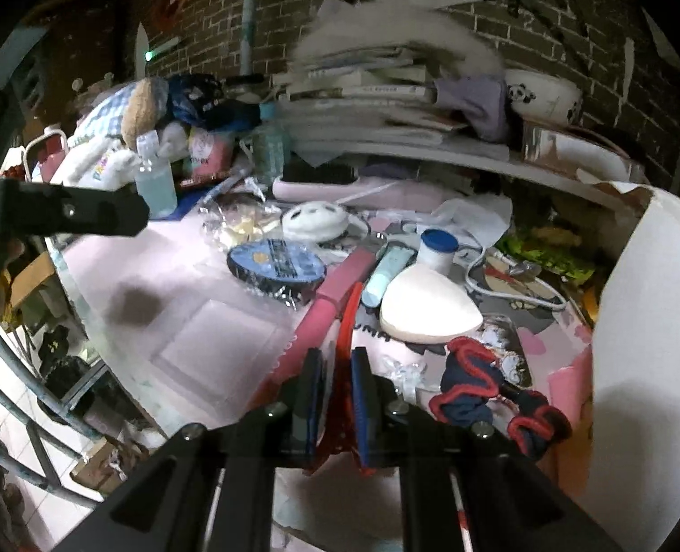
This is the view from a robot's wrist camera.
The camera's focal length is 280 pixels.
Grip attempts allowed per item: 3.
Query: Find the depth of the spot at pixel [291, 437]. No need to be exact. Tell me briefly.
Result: I'd estimate 66mm.
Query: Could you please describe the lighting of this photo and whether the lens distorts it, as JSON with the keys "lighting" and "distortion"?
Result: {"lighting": "dim and uneven, with dark areas in the background", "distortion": "wide-angle, with curved edges"}
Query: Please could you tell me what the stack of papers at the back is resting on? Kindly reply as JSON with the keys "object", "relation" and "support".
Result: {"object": "stack of papers", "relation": "on", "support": "shelf"}
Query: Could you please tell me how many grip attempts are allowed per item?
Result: 3 attempts
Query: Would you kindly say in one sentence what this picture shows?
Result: A dark gripper reaches over a cluttered pale pink table covered with bottles, packets and other small items, with a stack of papers and a brick wall behind.
